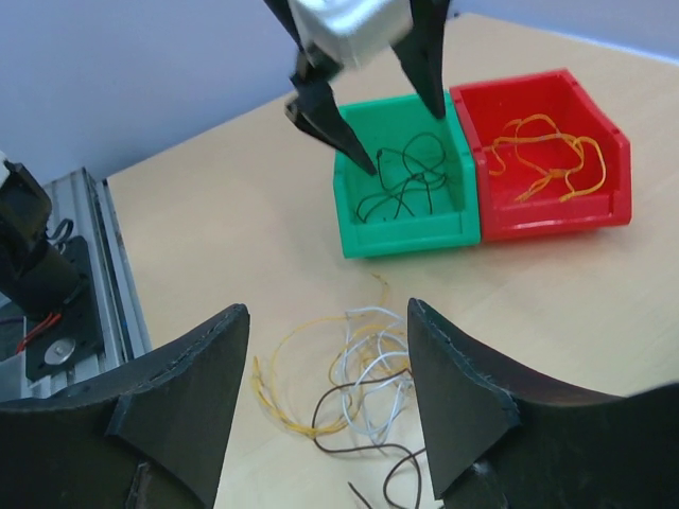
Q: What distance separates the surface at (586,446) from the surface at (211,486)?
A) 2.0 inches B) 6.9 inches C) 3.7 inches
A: C
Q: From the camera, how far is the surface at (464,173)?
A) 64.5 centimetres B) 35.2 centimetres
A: B
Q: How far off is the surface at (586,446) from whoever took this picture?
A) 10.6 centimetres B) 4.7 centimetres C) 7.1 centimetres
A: B
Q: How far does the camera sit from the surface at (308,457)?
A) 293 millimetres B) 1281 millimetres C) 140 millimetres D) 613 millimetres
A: A
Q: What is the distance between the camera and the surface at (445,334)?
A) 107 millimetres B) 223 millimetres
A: A
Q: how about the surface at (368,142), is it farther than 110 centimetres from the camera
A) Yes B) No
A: B
